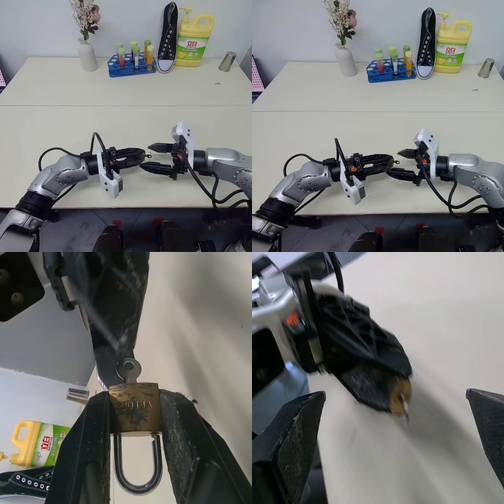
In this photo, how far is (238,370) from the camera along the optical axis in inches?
6.14

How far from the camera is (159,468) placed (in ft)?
0.312

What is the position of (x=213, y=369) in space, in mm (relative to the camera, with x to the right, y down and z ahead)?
(75, -7, 180)

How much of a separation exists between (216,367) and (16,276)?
0.162 metres

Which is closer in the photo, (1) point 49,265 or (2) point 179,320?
(1) point 49,265

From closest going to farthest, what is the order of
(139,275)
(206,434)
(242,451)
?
(206,434), (139,275), (242,451)

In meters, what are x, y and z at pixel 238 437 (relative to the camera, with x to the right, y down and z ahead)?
(0.077, 0.041, 0.145)

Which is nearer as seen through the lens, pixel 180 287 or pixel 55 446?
pixel 180 287

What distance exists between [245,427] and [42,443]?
0.502m

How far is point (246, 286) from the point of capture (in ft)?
0.532

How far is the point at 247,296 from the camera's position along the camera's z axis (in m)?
0.160

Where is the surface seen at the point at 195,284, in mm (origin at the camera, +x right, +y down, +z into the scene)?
(77, -104, 230)

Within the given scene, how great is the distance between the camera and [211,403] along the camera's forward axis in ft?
0.575

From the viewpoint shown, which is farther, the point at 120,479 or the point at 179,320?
the point at 179,320

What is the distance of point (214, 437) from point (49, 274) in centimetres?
10.9

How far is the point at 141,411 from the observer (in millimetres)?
89

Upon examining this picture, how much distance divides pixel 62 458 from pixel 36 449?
1.711ft

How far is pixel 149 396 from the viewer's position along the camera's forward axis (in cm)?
9.1

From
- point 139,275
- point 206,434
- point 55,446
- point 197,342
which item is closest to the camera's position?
point 206,434

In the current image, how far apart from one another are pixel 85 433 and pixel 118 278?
0.060 meters

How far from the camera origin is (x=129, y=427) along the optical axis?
87 mm

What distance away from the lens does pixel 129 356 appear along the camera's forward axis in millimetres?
101

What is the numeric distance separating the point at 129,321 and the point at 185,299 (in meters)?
0.184
